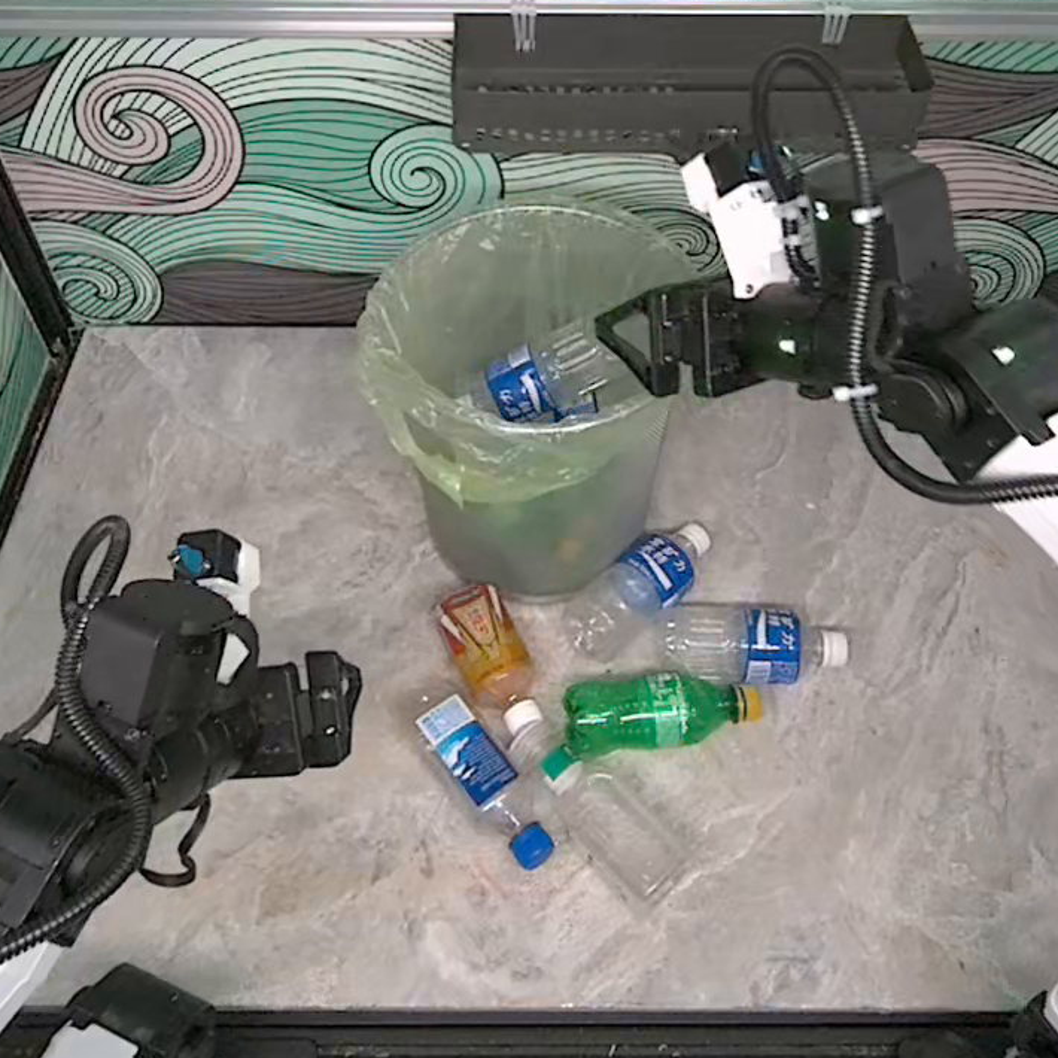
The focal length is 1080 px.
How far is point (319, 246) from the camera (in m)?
1.217
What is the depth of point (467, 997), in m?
0.794
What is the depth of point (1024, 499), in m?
0.485
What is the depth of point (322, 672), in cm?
65.3
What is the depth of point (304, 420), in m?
1.147
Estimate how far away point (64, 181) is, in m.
1.131
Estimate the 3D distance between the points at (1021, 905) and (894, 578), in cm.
29.3
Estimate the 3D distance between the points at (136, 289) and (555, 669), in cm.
65.9
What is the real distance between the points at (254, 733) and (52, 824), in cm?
16.6
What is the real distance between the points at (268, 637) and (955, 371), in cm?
69.4
